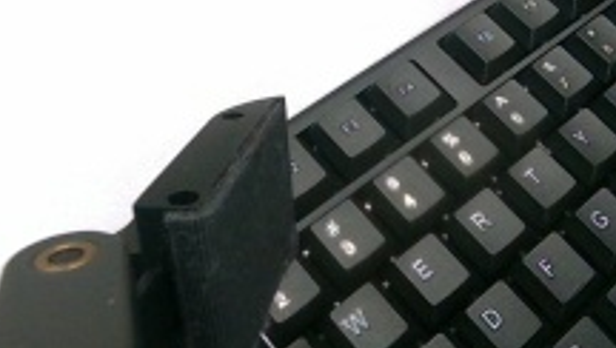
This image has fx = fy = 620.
**What's the distance from my viewpoint to the spot at x=61, y=132 (cm)?**
18.7 cm

**What's the distance from my viewpoint to the spot at x=420, y=72 (cm)?**
16.4 cm

**What's the distance from my viewpoint to the spot at x=35, y=175 (cm)?**
18.1 cm

